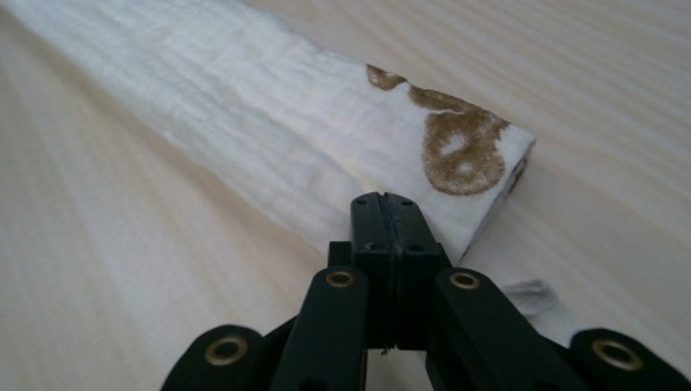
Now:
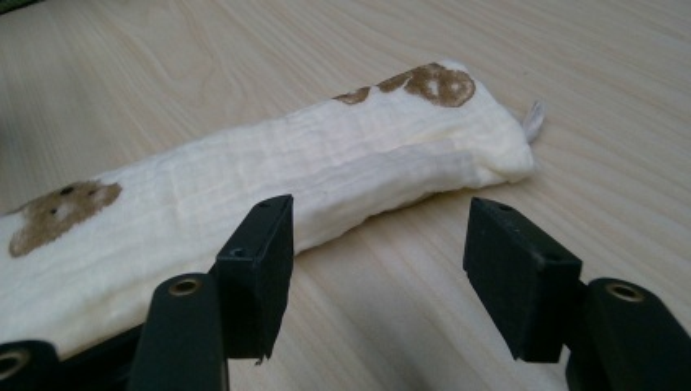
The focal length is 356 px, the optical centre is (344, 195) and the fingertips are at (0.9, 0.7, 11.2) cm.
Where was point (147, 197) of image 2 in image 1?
[172, 10]
